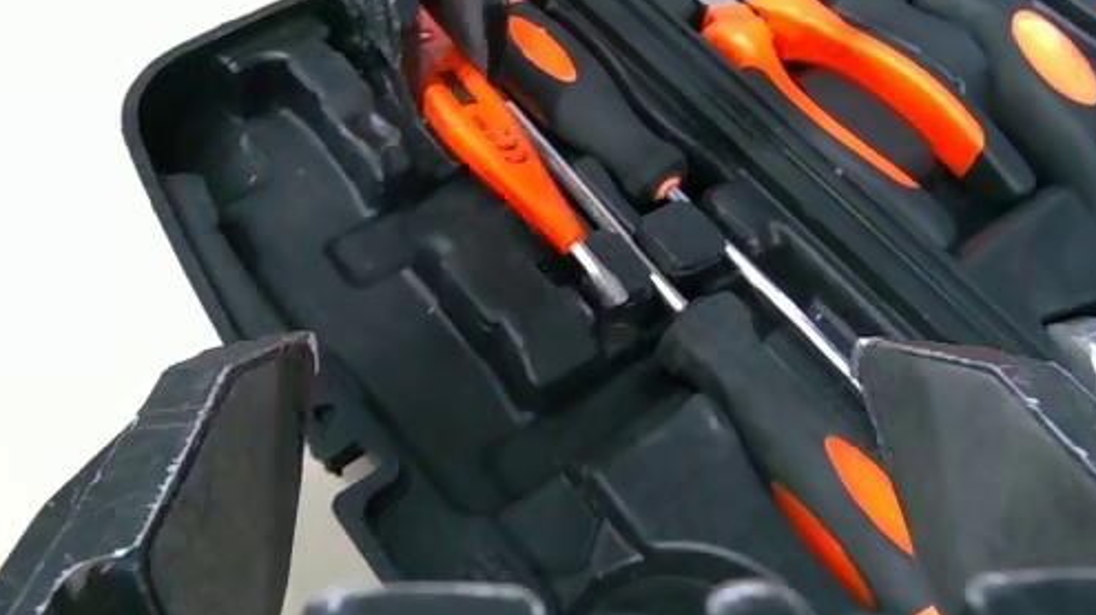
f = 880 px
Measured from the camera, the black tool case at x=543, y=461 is 19.9 centimeters away.
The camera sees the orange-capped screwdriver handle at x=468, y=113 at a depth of 22.9 centimeters.
